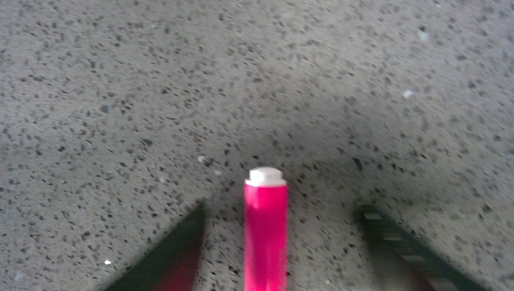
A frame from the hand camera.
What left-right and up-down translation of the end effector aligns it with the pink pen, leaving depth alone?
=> left by 6 millimetres; up by 7 millimetres
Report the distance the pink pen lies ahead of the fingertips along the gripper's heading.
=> about 6 millimetres
